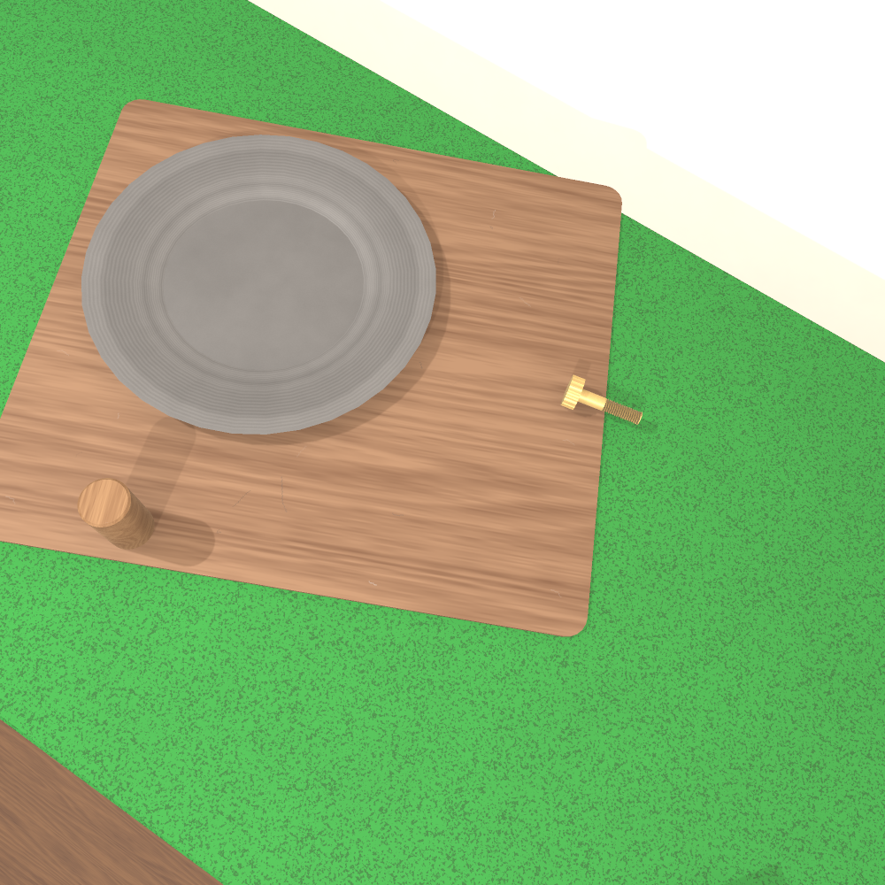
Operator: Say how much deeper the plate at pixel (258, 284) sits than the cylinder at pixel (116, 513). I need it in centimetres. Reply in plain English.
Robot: Estimated 12.6 cm.
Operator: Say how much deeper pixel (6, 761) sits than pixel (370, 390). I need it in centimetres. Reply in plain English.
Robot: Estimated 57.8 cm.
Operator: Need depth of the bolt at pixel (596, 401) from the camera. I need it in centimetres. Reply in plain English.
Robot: It's about 56.6 cm away.
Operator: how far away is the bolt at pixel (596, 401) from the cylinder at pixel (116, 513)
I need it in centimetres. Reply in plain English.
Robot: That's roughly 32.6 cm.
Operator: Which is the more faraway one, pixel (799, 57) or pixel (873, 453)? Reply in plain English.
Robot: That's pixel (799, 57).
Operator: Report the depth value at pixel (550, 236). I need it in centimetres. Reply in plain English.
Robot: 63.4 cm or so.
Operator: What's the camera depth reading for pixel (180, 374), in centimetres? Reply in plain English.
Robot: 55.1 cm.
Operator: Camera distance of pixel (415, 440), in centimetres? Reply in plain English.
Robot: 56.1 cm, roughly.
